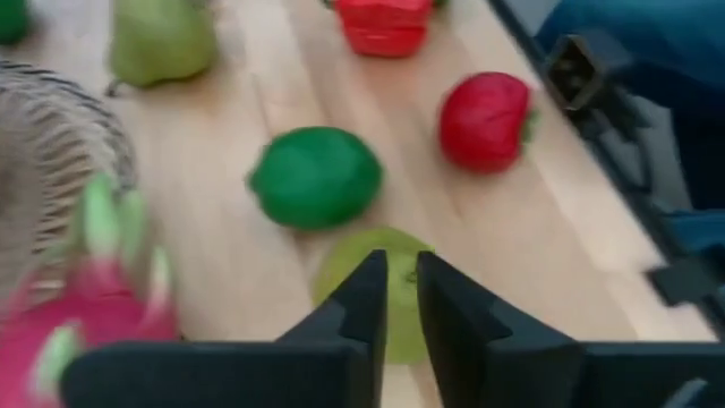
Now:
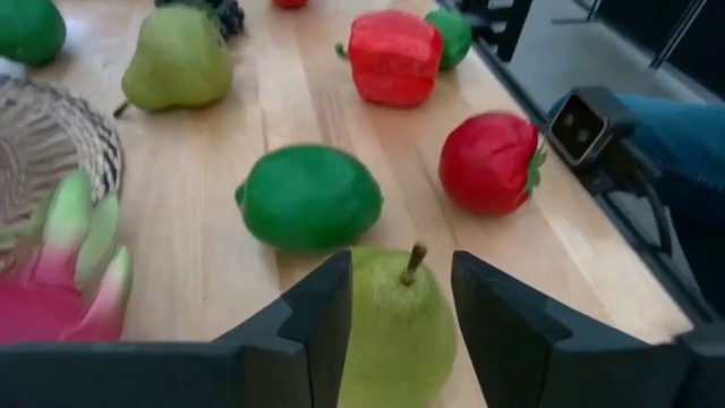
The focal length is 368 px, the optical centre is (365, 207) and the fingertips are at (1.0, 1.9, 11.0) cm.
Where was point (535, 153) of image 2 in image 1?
[528, 114]
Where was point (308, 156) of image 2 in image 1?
[313, 140]
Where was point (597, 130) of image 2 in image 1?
[590, 78]
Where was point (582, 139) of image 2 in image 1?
[575, 85]
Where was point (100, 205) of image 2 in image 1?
[123, 201]
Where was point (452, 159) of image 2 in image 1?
[448, 126]
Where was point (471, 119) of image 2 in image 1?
[466, 82]
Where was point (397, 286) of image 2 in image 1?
[407, 285]
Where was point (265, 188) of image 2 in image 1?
[278, 177]
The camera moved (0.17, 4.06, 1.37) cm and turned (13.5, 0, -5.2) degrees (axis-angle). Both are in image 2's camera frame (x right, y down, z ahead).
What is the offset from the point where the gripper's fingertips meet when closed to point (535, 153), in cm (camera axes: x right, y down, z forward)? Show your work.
Match in image 1: (528, 114)
Lens distortion: small
Corrected for the turn = (528, 114) rotated by (-13.5, 0, 5.2) degrees = (527, 217)
Parallax in y = 217 - 153 = 64 px
Pixels from centre = 217 - 207 = 10 px
Depth = (focal length · move down - pixels from centre · move ahead) / parallax = (368 · 4.06 - 10 · 1.37) / 64 = (1494.08 - 13.7) / 64 = 1480.38 / 64 = 23.1 cm
Right of the camera = (x - centre x) · depth / focal length = (535 - 365) · 23.1 / 368 = 10.7 cm
Down from the camera = (y - centre y) · depth / focal length = (153 - 207) · 23.1 / 368 = -3.4 cm
From the fingertips = (right, down, depth) - fingertips = (10.7, -3.4, 23.1) - (1.0, 1.9, 11.0) = (9.7, -5.3, 12.1) cm
Would the fingertips close on that exact spot? no
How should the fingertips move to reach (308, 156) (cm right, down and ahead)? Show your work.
Match in image 1: (313, 140)
Lens distortion: small
Corrected for the turn = (313, 140) rotated by (-13.5, 0, 5.2) degrees = (316, 223)
Parallax in y = 223 - 156 = 67 px
Pixels from centre = 223 - 207 = 16 px
Depth = (focal length · move down - pixels from centre · move ahead) / parallax = (368 · 4.06 - 16 · 1.37) / 67 = (1494.08 - 21.92) / 67 = 1472.16 / 67 = 22.0 cm
Right of the camera = (x - centre x) · depth / focal length = (308 - 365) · 22.0 / 368 = -3.4 cm
Down from the camera = (y - centre y) · depth / focal length = (156 - 207) · 22.0 / 368 = -3.0 cm
From the fingertips = (right, down, depth) - fingertips = (-3.4, -3.0, 22.0) - (1.0, 1.9, 11.0) = (-4.4, -4.9, 11.0) cm
Would the fingertips close on that exact spot? no
